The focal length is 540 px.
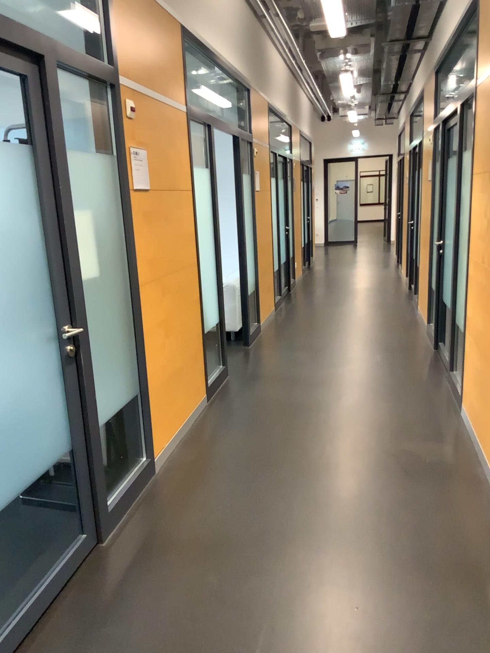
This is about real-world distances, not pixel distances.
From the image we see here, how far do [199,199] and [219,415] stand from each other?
5.42 feet

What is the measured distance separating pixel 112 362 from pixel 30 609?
43.0 inches

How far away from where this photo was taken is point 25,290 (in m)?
1.97

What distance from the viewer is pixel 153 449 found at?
3.11 metres

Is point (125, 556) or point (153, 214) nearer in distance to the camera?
point (125, 556)

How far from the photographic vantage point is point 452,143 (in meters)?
3.91

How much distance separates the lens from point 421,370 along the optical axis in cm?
451

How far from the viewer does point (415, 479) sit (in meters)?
2.85

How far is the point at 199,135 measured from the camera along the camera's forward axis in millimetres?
4000

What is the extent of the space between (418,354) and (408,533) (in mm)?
2695

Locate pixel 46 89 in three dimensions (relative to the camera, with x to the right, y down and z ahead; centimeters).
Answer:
(-75, -87, 205)

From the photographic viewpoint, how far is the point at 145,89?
116 inches

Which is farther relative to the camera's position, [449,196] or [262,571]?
[449,196]

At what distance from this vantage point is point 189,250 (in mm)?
3740

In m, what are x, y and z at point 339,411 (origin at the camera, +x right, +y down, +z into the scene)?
(0.67, 0.64, 3.81)

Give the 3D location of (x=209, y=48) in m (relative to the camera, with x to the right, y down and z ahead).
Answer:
(-0.27, -2.12, 4.23)

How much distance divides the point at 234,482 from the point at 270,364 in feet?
6.52

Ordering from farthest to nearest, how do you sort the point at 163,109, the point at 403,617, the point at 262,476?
1. the point at 163,109
2. the point at 262,476
3. the point at 403,617

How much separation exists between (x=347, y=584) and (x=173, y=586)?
2.26 ft

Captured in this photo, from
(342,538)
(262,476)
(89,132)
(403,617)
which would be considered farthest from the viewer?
(262,476)

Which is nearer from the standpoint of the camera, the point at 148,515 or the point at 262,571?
the point at 262,571

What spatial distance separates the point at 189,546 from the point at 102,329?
41.8 inches

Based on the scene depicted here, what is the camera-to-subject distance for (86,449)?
235cm
